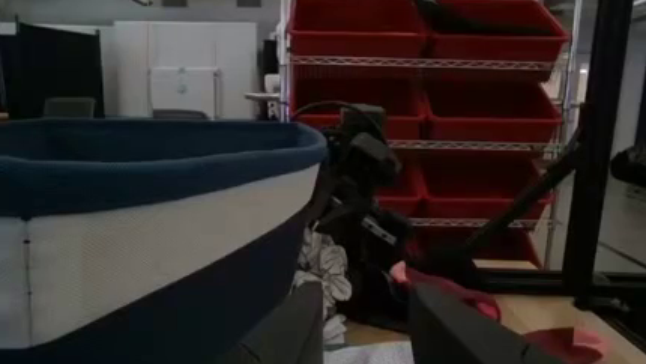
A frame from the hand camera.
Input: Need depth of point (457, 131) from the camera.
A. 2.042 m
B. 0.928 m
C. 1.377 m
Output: A
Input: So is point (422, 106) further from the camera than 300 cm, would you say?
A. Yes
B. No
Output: B
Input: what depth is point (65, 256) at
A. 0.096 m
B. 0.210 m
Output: A
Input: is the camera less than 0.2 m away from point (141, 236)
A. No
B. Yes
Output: B
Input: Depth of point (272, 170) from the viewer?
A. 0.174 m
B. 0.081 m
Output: A
